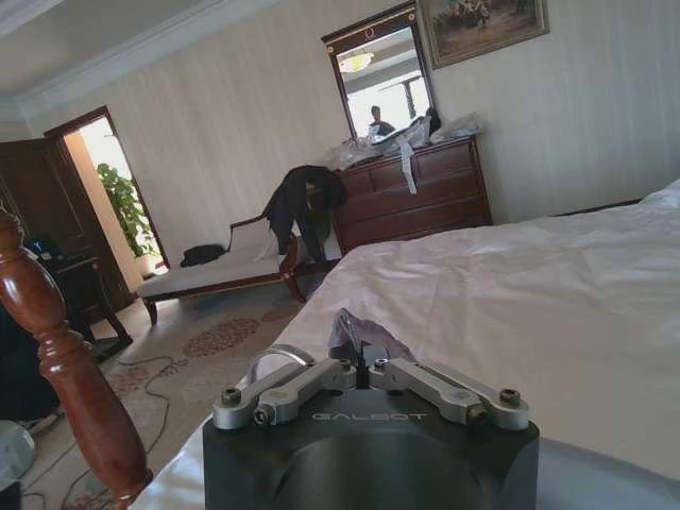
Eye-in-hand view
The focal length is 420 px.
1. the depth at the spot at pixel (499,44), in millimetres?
2982 millimetres
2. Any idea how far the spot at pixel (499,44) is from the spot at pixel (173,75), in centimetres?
282.8 centimetres
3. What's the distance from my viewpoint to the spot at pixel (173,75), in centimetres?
384.3 centimetres
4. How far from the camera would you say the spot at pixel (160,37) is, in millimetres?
3764 millimetres
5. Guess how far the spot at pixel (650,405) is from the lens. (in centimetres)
53.1 centimetres
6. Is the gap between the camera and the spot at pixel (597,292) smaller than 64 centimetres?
nope
